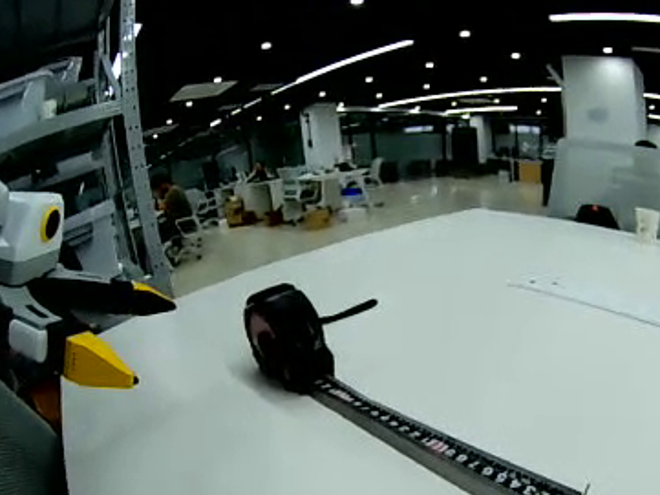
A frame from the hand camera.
1. Need depth of the spot at pixel (500,163) from the camera. Use a full sentence.
In camera coordinates, the spot at pixel (500,163) has a depth of 537 centimeters.
2. Estimate the camera's range to the spot at pixel (439,187). Use a full sentence.
The distance from the camera to the spot at pixel (439,187) comes out to 515 centimeters.
3. Depth estimate for the spot at pixel (220,92), please. Use a full sentence.
The photo places the spot at pixel (220,92) at a depth of 556 centimeters.
4. distance the spot at pixel (500,163) and the spot at pixel (300,201)
Use a full sentence.
The 3D distance between the spot at pixel (500,163) and the spot at pixel (300,201) comes to 298 centimeters.
5. How much further from the camera does the spot at pixel (264,42) appear to be than the spot at pixel (370,402)? Use a full sentence.
Seen from the camera, the spot at pixel (264,42) lies further off than the spot at pixel (370,402) by about 409 centimeters.
6. The spot at pixel (275,108) — depth? Use a full sentence.
The depth of the spot at pixel (275,108) is 601 centimeters.
7. is the spot at pixel (300,201) closer than 900 centimeters to the camera
yes
